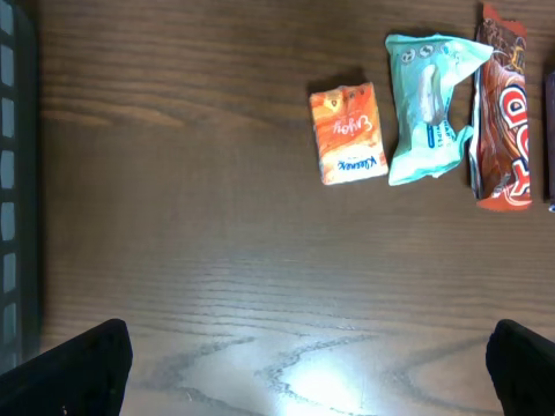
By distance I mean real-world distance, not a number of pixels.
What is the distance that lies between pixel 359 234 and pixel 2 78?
11.26 inches

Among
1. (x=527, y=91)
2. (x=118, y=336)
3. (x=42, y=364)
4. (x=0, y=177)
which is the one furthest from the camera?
(x=527, y=91)

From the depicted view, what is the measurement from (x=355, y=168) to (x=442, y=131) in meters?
0.071

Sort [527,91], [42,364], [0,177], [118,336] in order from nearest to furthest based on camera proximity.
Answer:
1. [42,364]
2. [118,336]
3. [0,177]
4. [527,91]

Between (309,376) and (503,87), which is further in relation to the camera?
(309,376)

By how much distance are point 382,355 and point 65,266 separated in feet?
0.932

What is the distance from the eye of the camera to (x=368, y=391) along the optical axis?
326 mm

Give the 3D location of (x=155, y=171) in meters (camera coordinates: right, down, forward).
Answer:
(-0.103, -0.031, 0.328)

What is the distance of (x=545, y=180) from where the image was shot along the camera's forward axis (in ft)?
1.034

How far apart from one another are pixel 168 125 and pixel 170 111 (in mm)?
12

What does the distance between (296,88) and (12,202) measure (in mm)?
232

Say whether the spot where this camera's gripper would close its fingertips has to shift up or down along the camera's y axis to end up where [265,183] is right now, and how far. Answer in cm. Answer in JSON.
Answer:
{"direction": "up", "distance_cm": 5.5}

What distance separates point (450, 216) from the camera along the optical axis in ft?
1.047

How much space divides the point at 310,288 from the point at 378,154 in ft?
0.421

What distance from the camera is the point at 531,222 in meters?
0.317

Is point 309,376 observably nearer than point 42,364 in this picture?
No

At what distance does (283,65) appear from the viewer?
1.055ft

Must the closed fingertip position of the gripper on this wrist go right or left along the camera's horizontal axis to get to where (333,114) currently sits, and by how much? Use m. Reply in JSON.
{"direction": "right", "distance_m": 0.037}

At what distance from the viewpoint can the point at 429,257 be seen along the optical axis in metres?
0.321

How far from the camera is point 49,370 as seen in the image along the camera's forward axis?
0.075m

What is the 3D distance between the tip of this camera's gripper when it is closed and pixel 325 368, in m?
0.258

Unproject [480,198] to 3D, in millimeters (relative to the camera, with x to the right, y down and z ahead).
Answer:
(168, -8, 297)

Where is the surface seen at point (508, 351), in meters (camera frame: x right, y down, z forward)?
(0.054, 0.033, 0.082)

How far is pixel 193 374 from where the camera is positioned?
1.086 ft

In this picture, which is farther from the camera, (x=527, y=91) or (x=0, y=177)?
(x=527, y=91)

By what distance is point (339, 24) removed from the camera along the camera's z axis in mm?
319

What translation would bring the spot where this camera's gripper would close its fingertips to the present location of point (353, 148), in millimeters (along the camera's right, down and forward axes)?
(52, -80, 191)
